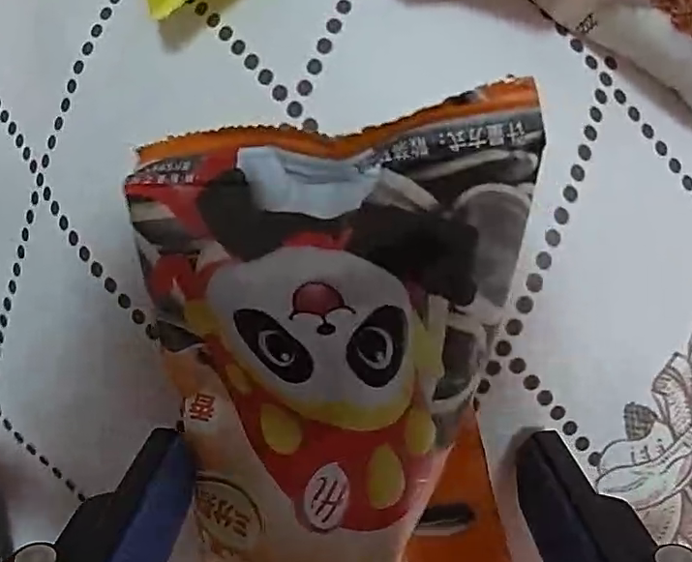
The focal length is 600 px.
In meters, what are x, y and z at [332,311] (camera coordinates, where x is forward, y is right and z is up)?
(0.078, -0.002, -0.004)

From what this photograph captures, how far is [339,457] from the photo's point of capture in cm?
8.4

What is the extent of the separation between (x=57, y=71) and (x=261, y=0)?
0.046 meters

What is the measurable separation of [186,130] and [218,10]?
25mm

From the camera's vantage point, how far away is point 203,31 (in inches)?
4.19

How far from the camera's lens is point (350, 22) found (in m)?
0.103

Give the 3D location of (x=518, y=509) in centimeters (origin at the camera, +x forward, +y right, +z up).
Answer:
(9.7, 3.0, -4.0)

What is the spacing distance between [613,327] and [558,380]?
0.53 inches

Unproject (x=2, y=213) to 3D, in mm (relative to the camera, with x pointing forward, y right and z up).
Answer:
(110, -72, 14)

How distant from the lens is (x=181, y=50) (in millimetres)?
107

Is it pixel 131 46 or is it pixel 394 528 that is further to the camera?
pixel 131 46

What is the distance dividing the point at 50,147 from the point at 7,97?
0.064ft

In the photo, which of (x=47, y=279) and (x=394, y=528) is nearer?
(x=394, y=528)

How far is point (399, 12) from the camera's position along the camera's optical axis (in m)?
0.102

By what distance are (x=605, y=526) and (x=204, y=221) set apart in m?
0.072

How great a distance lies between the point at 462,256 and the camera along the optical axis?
7.4 centimetres

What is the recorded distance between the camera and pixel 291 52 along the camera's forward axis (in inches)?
4.10

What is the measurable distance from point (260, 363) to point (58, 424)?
52 mm

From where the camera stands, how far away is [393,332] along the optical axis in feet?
0.253

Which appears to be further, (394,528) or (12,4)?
(12,4)

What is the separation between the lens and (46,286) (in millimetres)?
107
